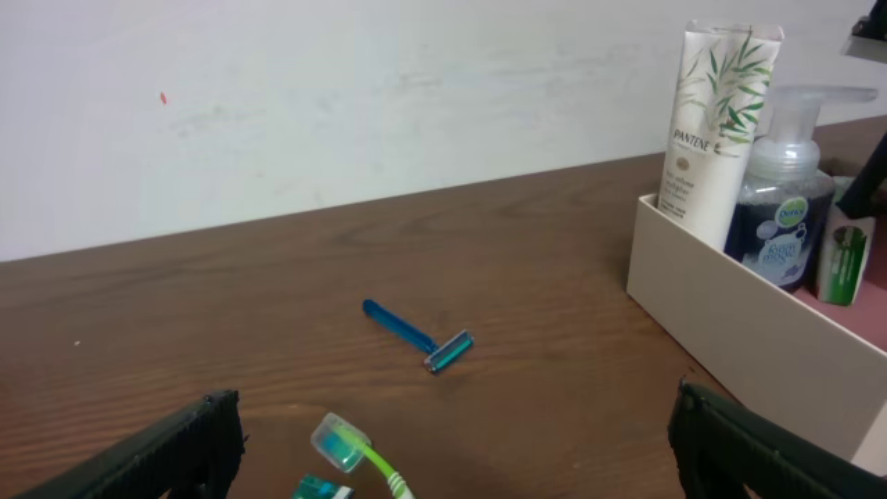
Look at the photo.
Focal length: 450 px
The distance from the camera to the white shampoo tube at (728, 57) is 10 inches.
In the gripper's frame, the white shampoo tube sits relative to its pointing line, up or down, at 2 inches up.
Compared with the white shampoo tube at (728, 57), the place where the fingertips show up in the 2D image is lower.
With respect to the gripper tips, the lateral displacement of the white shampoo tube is 7 inches right.
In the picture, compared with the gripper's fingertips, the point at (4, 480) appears lower.
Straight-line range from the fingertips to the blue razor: 10 inches.
